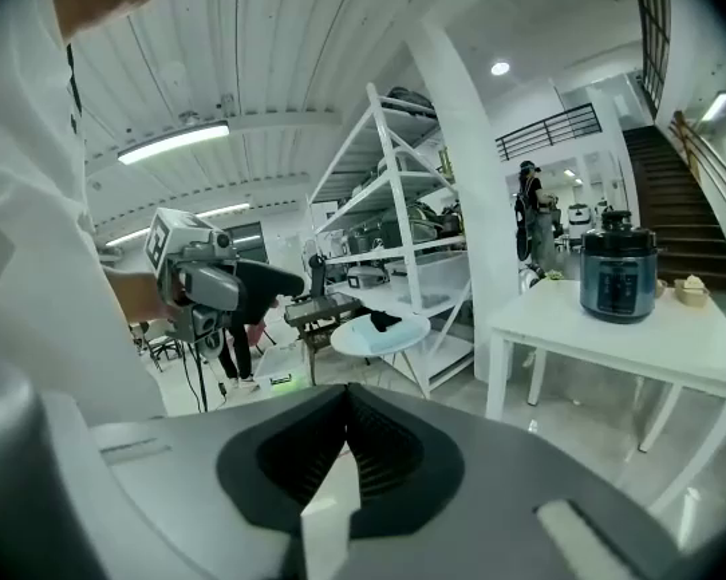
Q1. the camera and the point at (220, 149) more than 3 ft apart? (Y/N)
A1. Y.

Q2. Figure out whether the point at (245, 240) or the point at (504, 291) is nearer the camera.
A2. The point at (504, 291).

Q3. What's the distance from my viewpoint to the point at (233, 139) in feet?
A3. 6.7 ft.

